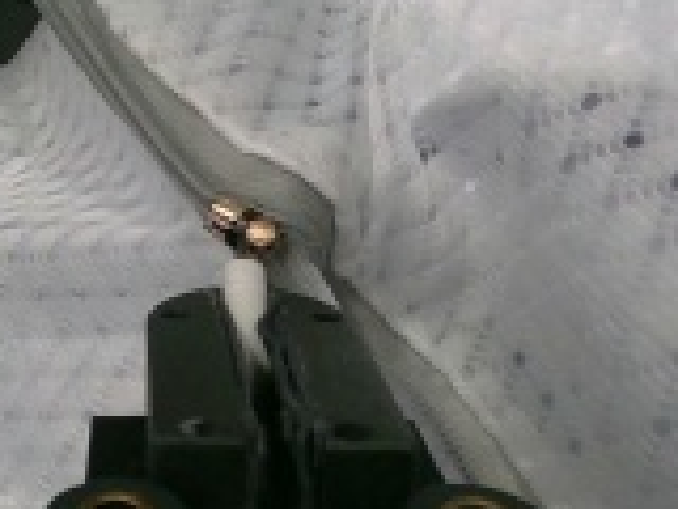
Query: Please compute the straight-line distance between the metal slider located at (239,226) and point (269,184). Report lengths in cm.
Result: 0.8
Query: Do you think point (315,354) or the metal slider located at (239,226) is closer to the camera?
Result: point (315,354)
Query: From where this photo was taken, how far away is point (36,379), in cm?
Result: 16.3
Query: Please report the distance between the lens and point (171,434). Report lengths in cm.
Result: 7.2
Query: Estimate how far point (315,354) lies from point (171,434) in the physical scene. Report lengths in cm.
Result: 2.0
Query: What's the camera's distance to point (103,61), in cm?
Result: 14.5
